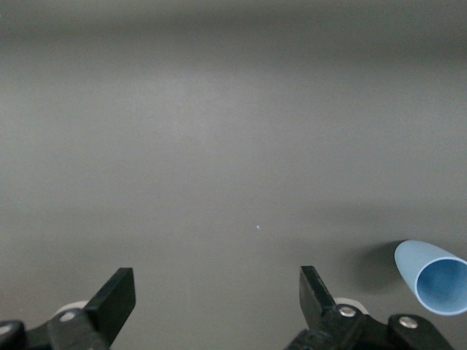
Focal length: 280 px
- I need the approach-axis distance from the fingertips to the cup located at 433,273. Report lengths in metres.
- Approx. 0.27 m.
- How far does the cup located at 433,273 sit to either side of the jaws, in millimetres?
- Right: 322 mm.
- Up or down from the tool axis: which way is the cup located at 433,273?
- Down.
